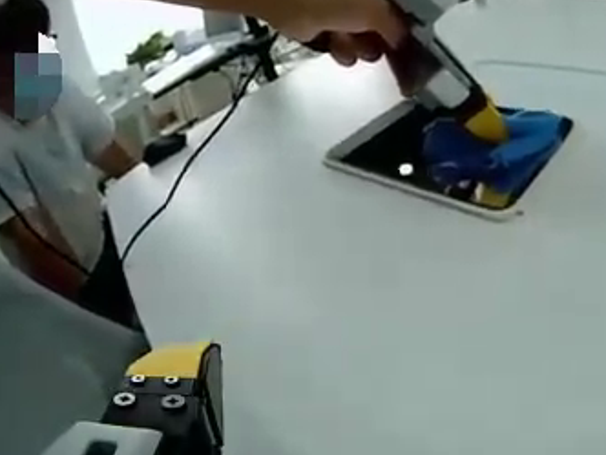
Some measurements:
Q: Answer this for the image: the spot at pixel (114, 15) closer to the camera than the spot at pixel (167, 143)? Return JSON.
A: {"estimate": false}
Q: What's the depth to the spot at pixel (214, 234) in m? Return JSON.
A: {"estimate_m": 0.397}
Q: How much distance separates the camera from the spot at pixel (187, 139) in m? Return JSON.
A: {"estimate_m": 0.710}
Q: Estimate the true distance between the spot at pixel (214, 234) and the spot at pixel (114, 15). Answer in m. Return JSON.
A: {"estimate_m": 4.433}
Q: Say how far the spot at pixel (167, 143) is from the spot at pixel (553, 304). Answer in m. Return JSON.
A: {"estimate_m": 0.695}
